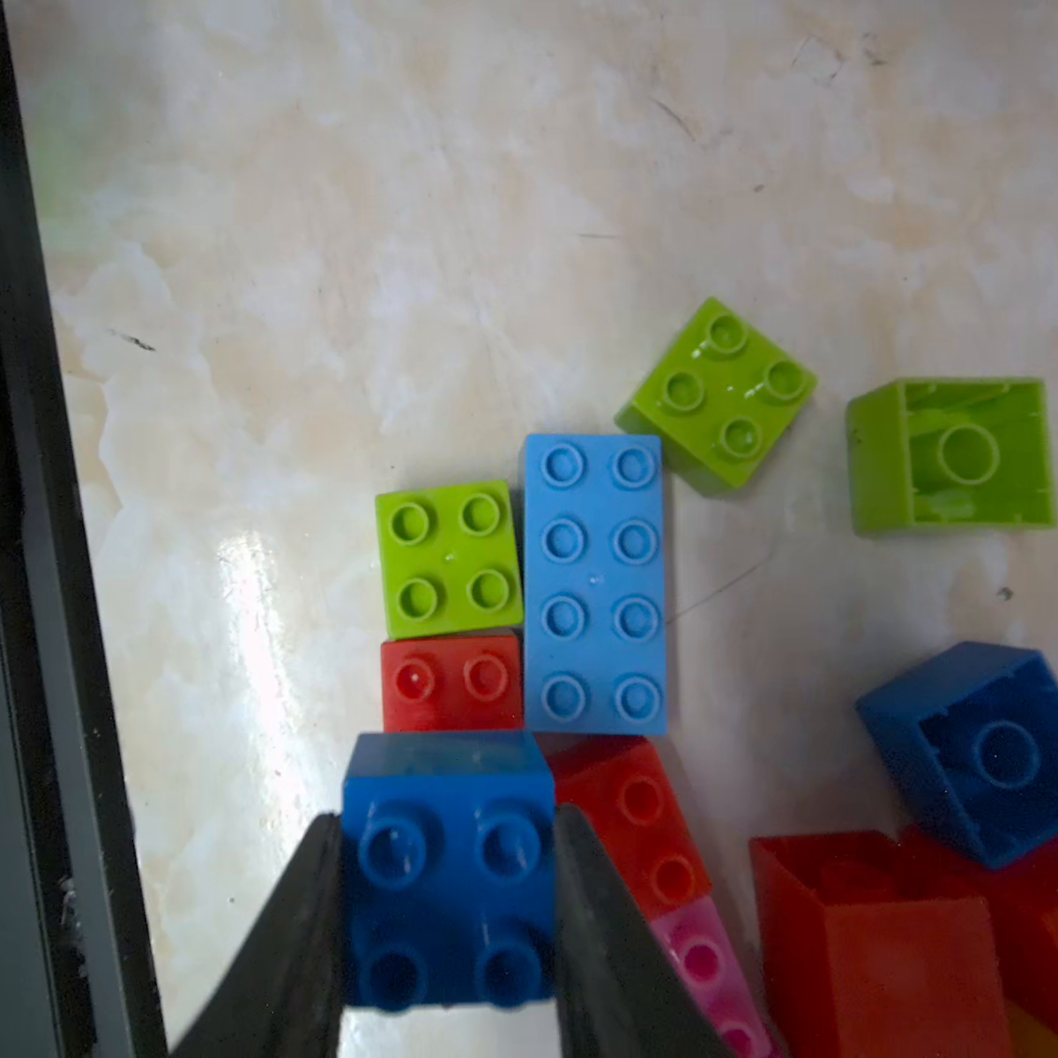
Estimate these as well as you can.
Prompt: For a two-finger grasp, how wide is the lime brick at pixel 449,559? Reply in plain English.
Response: Around 31 mm, I'd say.

Prompt: how far apart the red brick at pixel 449,681 and the lime bricks at pixel 714,394
Reply in plain English.
Response: About 88 mm, straight-line.

Prompt: What's the 3D distance the dark blue brick at pixel 449,881 to the long light-blue brick at pixel 595,586? Reply in plain English.
Response: About 68 mm.

